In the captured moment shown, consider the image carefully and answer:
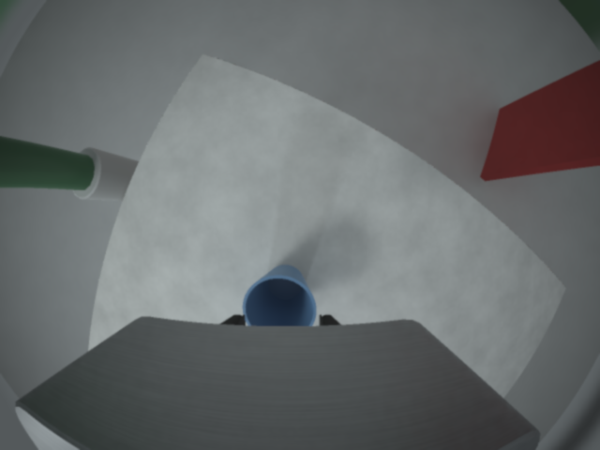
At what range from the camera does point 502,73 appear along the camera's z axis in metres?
1.117

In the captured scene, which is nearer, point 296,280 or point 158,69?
point 296,280

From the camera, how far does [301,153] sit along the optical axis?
325 mm

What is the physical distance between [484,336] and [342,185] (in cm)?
37.9

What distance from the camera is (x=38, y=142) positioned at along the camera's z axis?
45.59 inches

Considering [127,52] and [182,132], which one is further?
[127,52]

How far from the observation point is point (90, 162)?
298mm

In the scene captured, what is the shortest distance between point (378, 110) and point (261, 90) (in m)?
1.025

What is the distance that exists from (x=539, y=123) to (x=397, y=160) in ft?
3.836

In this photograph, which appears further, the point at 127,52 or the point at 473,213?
the point at 127,52

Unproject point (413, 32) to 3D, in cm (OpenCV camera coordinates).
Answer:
(70.4, -119.0, 111.4)

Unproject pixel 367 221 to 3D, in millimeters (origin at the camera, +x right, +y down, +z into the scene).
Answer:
(92, -4, 329)

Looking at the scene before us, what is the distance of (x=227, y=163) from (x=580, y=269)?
9.180 feet

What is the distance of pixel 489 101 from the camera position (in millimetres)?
1133

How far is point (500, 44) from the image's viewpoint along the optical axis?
1100 millimetres

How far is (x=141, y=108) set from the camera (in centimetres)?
115.1

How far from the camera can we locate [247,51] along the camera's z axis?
113.2 centimetres
